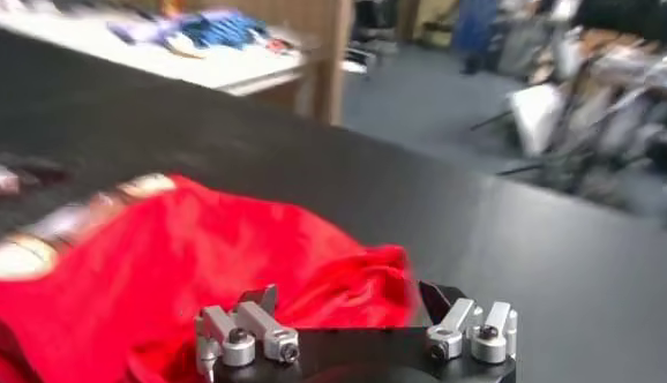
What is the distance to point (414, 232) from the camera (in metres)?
0.38

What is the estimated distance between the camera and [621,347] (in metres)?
0.27

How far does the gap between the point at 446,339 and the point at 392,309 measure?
101 millimetres

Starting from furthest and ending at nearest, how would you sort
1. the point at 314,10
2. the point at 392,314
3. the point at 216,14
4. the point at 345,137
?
the point at 314,10, the point at 216,14, the point at 345,137, the point at 392,314

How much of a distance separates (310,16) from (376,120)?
6.036 ft

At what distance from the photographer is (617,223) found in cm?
43.0

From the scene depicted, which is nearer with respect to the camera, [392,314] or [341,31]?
[392,314]

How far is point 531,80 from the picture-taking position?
535.8 centimetres

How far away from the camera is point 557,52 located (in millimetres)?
3069

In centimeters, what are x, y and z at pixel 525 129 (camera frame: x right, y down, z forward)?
(139.5, -44.7, 276.5)

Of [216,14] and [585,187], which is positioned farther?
[585,187]

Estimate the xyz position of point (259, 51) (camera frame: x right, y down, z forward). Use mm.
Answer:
(-183, -344, 941)

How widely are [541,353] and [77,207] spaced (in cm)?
40.0

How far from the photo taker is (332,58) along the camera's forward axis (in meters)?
1.10

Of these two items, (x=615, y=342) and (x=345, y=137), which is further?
(x=345, y=137)

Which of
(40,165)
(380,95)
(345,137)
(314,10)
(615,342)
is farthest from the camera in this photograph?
(380,95)

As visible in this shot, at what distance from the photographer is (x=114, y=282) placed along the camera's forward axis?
8.84 inches

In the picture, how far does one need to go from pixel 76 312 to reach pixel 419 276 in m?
0.24

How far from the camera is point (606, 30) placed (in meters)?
1.69

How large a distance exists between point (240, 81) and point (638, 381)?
79.8cm

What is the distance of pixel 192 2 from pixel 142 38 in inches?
25.03

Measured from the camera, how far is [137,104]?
58.8 centimetres

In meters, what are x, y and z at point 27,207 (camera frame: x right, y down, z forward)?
(-0.271, 0.014, 0.332)
